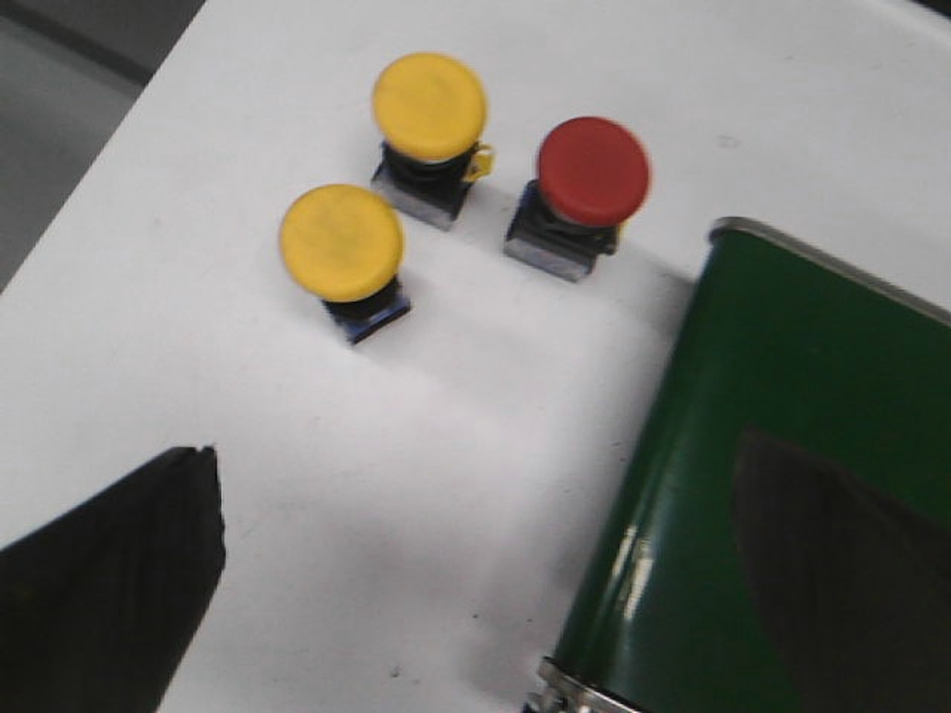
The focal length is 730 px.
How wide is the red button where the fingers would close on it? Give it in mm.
36 mm

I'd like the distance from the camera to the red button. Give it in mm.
239 mm

